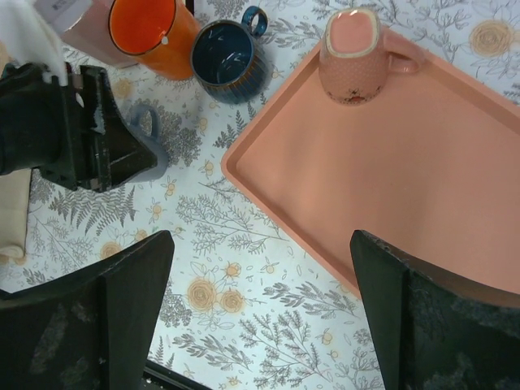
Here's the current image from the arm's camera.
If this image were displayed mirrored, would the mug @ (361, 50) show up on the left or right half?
left
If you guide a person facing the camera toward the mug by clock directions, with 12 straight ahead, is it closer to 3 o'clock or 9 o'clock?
9 o'clock
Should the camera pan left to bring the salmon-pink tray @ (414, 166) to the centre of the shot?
no
